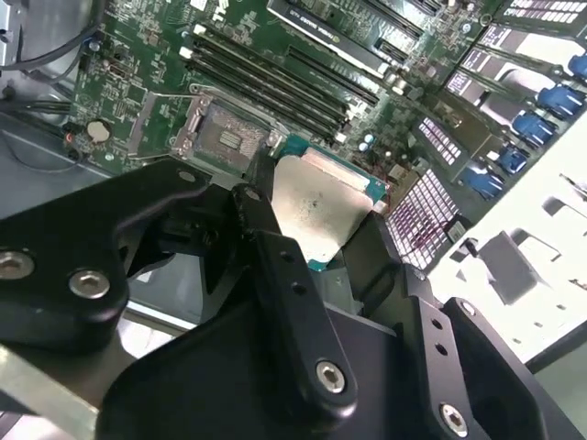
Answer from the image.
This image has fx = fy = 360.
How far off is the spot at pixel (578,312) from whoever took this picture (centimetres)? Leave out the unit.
49.1

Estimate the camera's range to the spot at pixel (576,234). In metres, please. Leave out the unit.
0.398

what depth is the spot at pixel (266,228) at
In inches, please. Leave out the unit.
3.8

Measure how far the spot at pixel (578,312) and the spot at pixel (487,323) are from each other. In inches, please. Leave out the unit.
20.4

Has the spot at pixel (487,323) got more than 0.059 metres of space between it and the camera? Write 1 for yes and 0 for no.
1

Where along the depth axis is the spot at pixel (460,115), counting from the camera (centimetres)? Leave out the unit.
26.8

